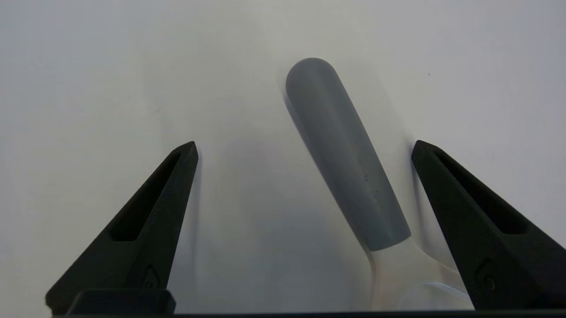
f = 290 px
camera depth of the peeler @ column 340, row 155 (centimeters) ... 11.5
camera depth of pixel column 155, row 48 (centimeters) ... 14.9
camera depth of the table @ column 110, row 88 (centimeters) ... 14.4
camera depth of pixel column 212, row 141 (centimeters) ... 13.6
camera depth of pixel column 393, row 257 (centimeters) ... 12.1
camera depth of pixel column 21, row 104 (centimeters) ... 14.2
